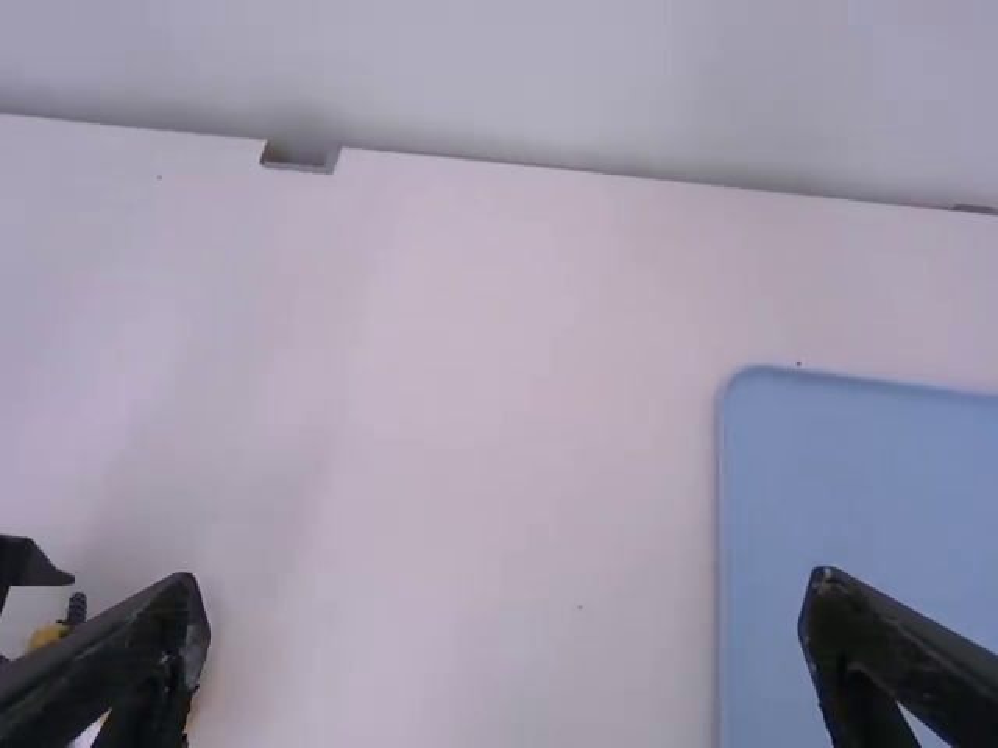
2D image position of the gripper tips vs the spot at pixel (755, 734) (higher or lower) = higher
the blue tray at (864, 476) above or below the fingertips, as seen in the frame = above
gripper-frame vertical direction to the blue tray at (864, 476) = down
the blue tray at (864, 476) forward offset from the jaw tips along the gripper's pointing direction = 26.5 cm
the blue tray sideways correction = 23.9 cm right
